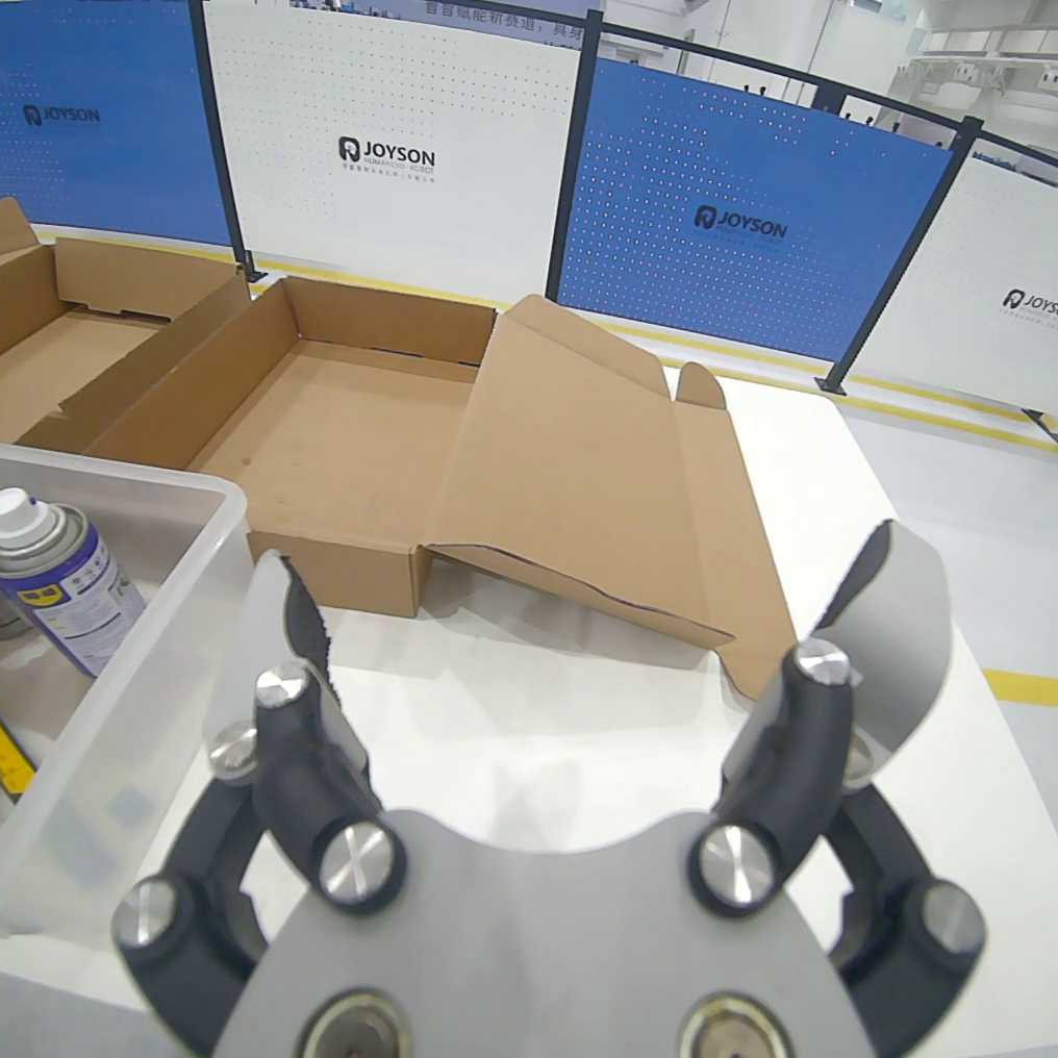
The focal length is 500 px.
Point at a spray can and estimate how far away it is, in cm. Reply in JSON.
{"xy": [65, 585], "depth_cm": 20.7}
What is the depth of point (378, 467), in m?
0.404
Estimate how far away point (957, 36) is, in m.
2.388
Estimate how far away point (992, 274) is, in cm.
204.1
